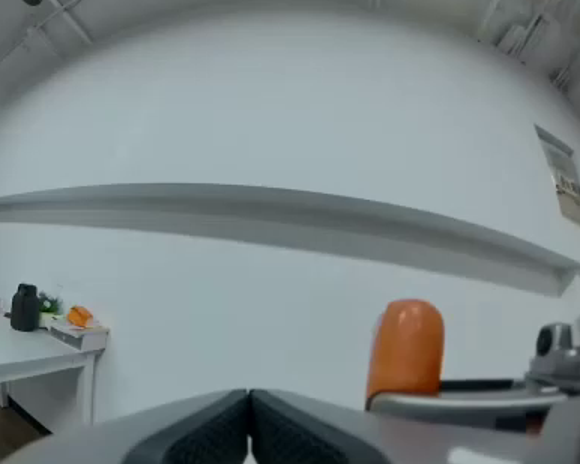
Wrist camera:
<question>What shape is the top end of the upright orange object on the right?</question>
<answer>Rounded, like a dome</answer>
<question>Does the camera see the surface at (319, 268) at a greater distance than the spot at (406, 350)? (yes/no)</question>
<answer>yes</answer>
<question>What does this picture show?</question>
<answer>A tilted, wide view of a white wall with a long recessed ledge, a white table with a dark jug and small items on the left, and an orange rounded object beside metal equipment on the right.</answer>
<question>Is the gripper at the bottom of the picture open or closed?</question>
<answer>Closed, or nearly closed</answer>
<question>Please give distance of the surface at (359, 81) from the spot at (406, 350). No need to be exact.</question>
<answer>1.12 m</answer>
